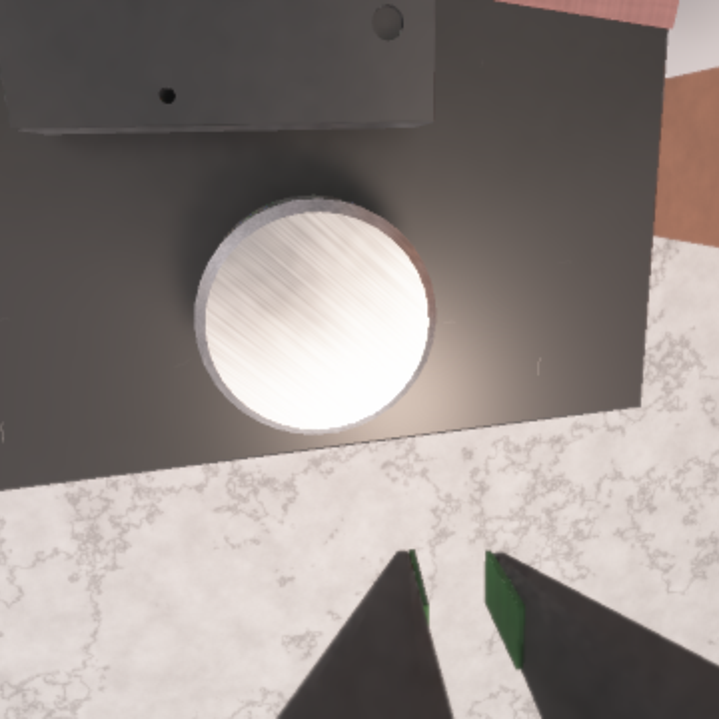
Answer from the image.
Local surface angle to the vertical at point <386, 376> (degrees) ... 90 deg
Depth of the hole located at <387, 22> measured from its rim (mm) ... 3 mm
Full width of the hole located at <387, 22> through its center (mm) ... 10 mm
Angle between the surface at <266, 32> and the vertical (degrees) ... 90 deg
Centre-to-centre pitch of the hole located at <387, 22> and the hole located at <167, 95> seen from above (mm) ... 71 mm
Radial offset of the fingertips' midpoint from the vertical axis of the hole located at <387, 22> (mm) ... 141 mm
